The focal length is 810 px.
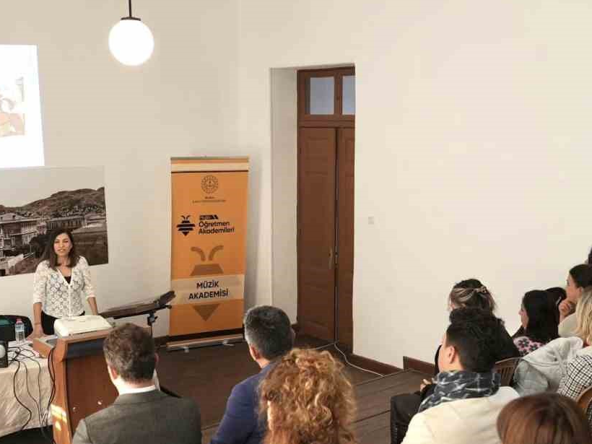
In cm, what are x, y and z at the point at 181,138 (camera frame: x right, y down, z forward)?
(-110, -80, 790)

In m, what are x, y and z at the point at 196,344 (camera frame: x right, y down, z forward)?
(-0.96, 1.19, 7.78)

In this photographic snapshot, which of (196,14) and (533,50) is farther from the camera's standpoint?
(196,14)

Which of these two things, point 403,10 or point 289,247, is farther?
point 289,247

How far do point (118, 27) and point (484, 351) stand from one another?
12.7 ft

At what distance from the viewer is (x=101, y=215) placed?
24.3 feet

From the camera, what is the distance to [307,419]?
2.28 m

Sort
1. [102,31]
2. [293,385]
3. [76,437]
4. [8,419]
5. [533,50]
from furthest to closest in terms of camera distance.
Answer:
[102,31]
[533,50]
[8,419]
[76,437]
[293,385]

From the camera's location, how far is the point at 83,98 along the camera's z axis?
7228mm

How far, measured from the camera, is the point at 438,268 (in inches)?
252

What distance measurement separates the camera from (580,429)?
187cm

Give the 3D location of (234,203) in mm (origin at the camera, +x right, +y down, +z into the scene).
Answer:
(-591, -176, 7924)

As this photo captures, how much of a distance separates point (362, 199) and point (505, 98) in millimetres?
1682

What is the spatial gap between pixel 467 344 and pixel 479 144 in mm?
3427

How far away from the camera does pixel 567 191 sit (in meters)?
5.49

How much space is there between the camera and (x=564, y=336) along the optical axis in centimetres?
444

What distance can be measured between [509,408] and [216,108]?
21.3 ft

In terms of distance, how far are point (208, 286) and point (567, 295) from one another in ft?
12.9

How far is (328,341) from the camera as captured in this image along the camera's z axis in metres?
7.89

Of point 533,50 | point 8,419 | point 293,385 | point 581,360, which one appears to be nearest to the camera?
point 293,385

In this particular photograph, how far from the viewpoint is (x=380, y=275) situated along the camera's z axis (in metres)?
6.96

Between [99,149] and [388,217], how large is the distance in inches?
105

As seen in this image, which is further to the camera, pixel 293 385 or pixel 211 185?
pixel 211 185
